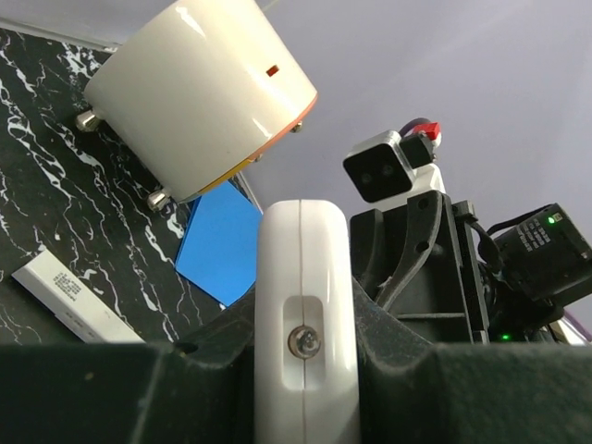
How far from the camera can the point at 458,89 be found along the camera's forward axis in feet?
2.242

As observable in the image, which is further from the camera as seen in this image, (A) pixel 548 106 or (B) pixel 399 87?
(B) pixel 399 87

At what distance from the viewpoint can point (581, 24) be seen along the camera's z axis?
0.594 meters

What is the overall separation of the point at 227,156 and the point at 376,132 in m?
0.388

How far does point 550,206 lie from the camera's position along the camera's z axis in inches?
10.68

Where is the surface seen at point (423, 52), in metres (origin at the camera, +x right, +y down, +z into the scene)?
(0.225, -0.299, 0.694)

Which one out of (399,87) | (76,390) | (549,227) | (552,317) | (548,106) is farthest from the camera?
(399,87)

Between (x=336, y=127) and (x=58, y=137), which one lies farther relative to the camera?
(x=336, y=127)

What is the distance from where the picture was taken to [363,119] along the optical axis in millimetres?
756

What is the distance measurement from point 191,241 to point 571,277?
463 mm

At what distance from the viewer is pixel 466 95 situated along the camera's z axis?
68.0cm

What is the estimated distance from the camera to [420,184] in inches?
10.89

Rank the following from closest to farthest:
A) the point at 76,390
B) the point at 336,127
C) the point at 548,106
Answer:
1. the point at 76,390
2. the point at 548,106
3. the point at 336,127

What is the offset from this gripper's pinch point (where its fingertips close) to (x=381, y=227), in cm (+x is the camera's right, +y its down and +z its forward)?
(5.3, -1.6, 11.8)

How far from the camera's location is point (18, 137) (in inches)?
16.96

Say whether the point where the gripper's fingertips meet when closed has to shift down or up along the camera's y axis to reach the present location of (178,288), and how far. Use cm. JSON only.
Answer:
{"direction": "down", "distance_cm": 6.6}

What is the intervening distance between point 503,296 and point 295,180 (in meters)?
0.578

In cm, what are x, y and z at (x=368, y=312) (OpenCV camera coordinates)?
(1.8, 2.2, 9.7)

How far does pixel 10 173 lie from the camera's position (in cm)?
40.6

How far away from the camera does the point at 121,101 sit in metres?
0.447

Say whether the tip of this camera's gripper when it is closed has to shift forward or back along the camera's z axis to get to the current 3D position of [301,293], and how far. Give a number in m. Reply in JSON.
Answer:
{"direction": "back", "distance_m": 0.082}

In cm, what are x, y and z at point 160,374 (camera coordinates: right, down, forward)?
(-1.4, 1.5, 4.1)

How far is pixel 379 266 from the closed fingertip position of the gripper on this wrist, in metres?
0.109

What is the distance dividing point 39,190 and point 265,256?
1.437ft

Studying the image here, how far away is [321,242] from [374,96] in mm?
725

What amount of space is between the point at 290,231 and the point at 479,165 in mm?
713

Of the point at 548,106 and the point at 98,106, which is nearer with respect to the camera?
the point at 98,106
